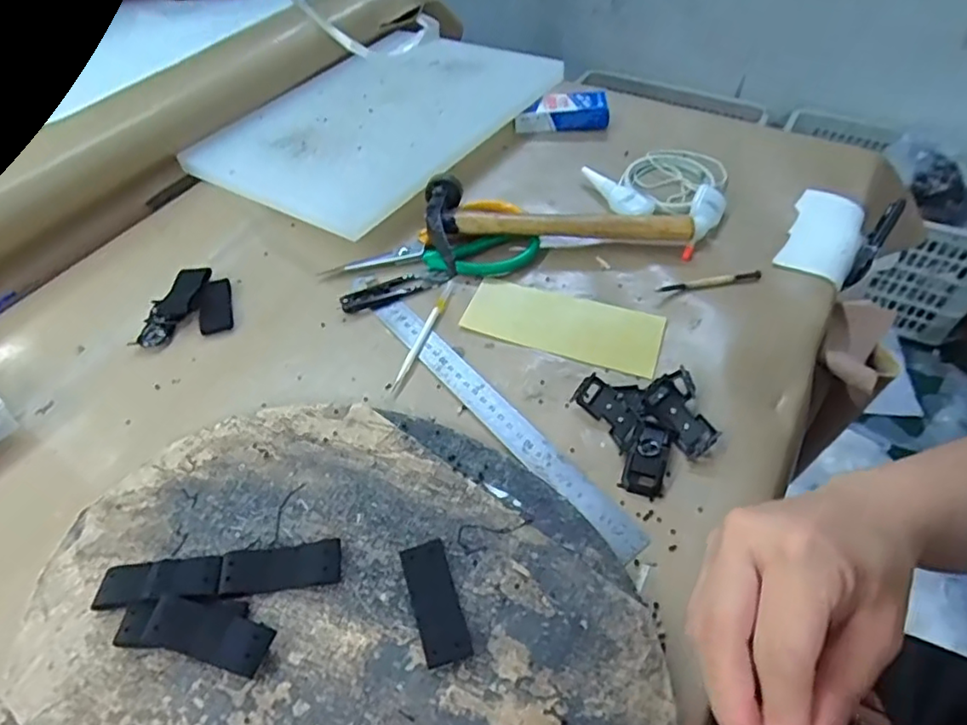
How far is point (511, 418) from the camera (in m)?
0.43
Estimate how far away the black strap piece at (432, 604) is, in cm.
33.7
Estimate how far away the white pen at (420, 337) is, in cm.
48.6
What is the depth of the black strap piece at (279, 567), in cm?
35.3
